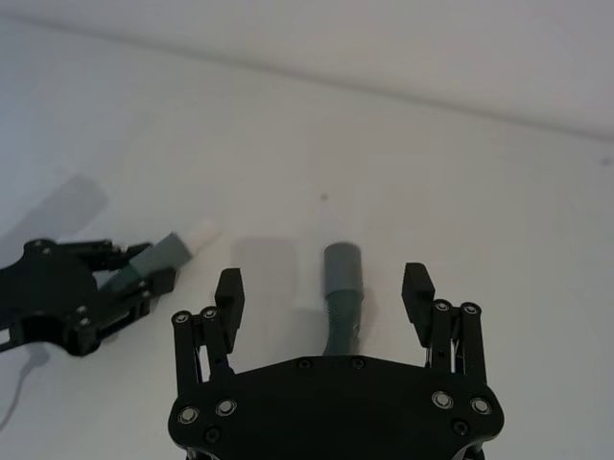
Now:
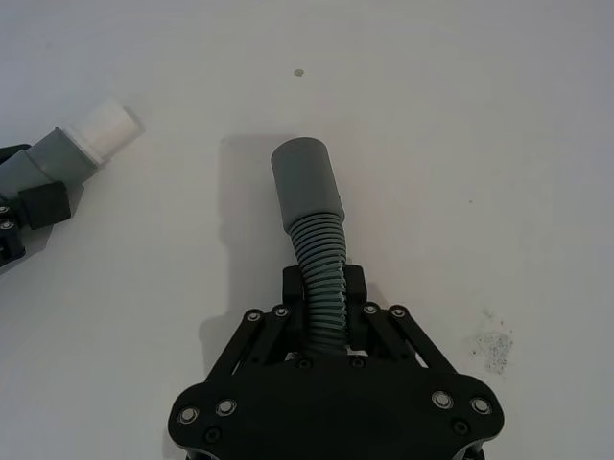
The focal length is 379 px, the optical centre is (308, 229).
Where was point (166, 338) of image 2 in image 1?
hidden
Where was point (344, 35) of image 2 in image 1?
[341, 212]
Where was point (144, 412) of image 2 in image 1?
hidden
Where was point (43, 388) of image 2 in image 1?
[148, 429]
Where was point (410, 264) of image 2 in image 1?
[381, 355]
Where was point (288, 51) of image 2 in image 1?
[307, 220]
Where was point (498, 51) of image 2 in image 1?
[434, 224]
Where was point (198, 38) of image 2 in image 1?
[251, 210]
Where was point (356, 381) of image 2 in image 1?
on the gripper
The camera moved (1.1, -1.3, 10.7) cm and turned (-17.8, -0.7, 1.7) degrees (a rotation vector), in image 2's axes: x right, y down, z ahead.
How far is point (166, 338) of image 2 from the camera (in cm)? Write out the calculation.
Same point in image 1: hidden, so can't triangulate
Depth ~ 14.8 cm
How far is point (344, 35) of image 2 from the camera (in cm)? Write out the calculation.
Same point in image 1: (341, 212)
Lens distortion: small
Without the rotation = (341, 212) rotated by (17.8, 0.7, -1.7) degrees = (346, 87)
Shift in y = 87 - 35 = 52 px
Pixels from centre = 87 - 229 = -142 px
Depth = (focal length * move down - pixels from centre * move ahead) / shift = (379 * (-1.3) - (-142) * 10.7) / 52 = (-492.7 - (-1519.4)) / 52 = 1026.7 / 52 = 19.7 cm
